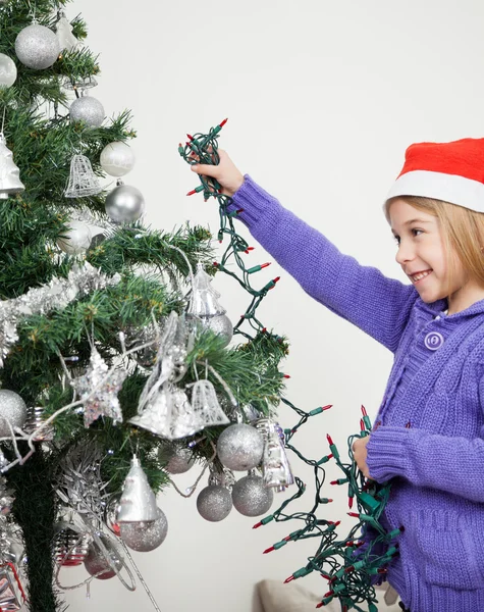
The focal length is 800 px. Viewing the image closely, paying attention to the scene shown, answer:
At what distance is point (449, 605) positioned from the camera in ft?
3.72

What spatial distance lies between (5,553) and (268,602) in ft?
3.21

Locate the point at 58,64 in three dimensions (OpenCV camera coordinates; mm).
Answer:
(-269, -353, 1180)

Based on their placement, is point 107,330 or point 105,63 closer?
point 107,330

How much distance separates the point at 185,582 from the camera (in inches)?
78.4

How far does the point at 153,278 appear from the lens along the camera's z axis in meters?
1.07

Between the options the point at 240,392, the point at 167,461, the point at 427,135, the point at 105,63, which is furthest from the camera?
the point at 427,135

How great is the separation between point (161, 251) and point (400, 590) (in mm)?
613

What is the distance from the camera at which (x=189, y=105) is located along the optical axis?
1919 mm

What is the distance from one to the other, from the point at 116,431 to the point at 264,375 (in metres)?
0.21

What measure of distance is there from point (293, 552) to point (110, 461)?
1.09 metres

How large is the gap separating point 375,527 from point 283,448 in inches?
9.9

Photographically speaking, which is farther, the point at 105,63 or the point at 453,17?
the point at 453,17

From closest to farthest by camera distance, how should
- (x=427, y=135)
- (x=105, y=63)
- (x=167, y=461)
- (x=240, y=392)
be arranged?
(x=240, y=392) < (x=167, y=461) < (x=105, y=63) < (x=427, y=135)

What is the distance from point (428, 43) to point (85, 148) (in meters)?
1.30

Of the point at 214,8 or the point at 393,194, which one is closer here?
the point at 393,194

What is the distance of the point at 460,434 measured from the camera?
44.7 inches

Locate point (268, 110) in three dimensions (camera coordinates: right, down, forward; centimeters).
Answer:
(7, -49, 200)

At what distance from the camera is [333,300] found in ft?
4.43

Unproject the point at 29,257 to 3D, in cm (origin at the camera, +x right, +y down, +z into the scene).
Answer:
(-27, -6, 103)

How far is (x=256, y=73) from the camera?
78.4 inches

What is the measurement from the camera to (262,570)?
6.76ft

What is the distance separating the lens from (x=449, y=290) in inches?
47.1
